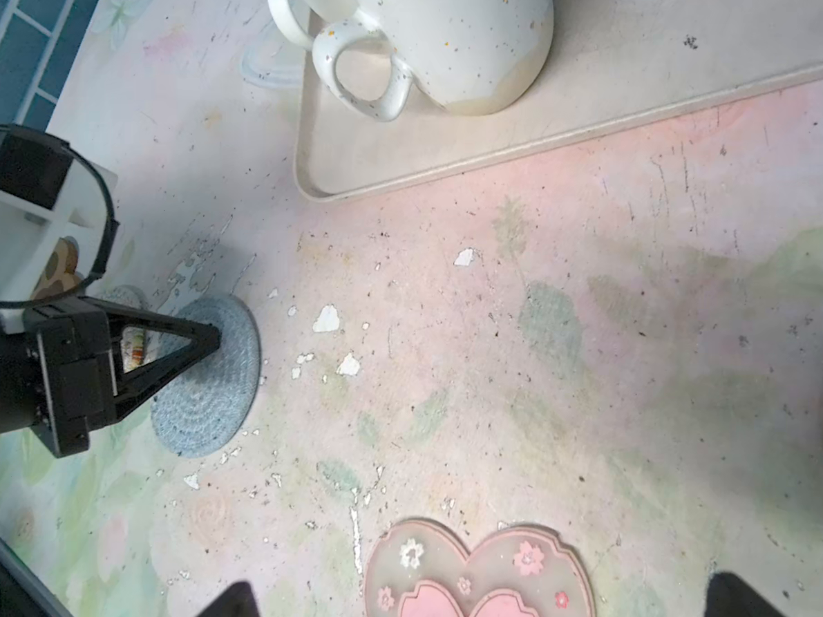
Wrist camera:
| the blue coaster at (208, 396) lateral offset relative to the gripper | 18 cm to the left |
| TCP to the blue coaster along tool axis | 21 cm |
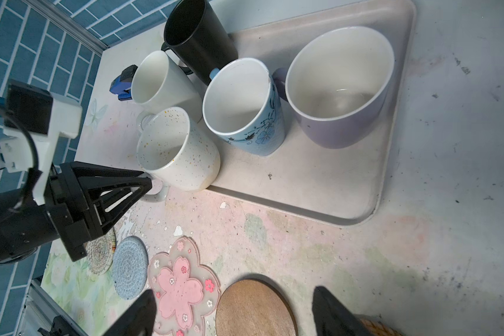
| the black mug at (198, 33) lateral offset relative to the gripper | 4 cm to the left |
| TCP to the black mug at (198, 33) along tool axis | 28 cm |
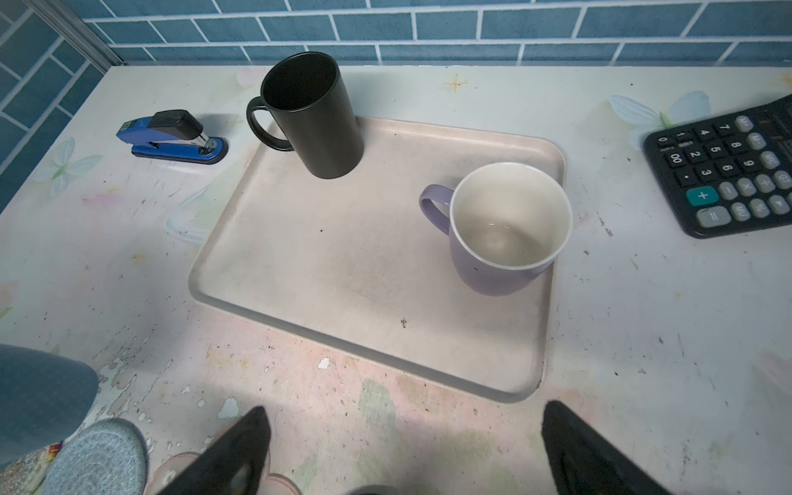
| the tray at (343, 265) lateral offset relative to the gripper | 6 cm to the left |
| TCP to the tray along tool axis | 21 cm |
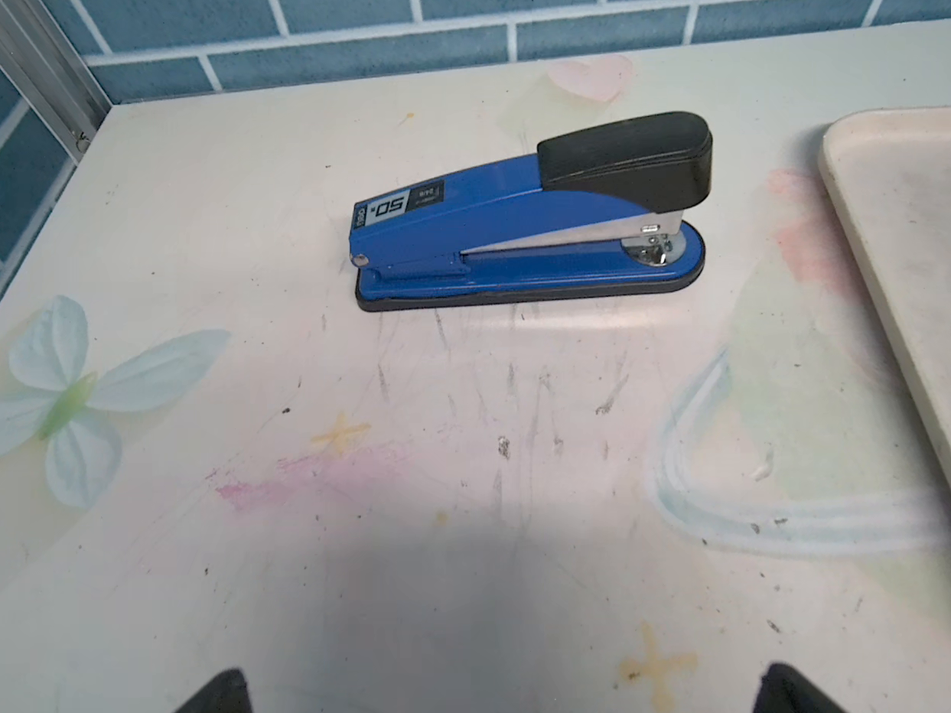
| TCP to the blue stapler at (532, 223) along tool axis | 15 cm |
